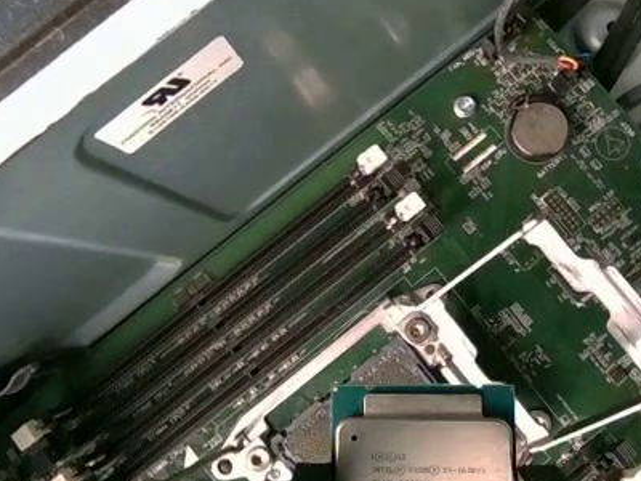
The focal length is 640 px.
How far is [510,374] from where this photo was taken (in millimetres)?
217

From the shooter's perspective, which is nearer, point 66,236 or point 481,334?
point 66,236

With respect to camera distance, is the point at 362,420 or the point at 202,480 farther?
the point at 202,480

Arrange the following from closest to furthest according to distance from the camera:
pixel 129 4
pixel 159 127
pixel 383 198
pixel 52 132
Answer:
pixel 129 4
pixel 52 132
pixel 159 127
pixel 383 198

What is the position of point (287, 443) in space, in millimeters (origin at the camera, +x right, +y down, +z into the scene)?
(-11, 70, 223)

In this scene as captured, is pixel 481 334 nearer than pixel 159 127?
No

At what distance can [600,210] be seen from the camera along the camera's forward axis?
21.8 cm

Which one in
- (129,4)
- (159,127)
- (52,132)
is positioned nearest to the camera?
(129,4)

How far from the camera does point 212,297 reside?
22.9cm

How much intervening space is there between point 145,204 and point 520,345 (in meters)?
0.134

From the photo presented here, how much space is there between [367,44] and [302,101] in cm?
2.3

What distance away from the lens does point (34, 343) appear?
20.5 cm

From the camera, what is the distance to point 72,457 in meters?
0.224

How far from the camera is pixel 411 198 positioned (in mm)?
208

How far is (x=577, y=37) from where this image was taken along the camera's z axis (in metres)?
0.238

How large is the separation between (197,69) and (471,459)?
104 mm

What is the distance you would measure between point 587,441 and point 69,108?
0.197m

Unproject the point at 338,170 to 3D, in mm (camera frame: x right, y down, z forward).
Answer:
(7, -25, 228)

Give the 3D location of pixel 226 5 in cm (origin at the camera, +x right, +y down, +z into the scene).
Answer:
(-1.6, -4.0, 10.7)

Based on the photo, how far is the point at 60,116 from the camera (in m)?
0.086

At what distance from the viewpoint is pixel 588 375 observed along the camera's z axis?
21.4 cm

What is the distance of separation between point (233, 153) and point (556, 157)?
0.390 ft

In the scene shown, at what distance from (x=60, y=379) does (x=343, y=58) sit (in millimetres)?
157
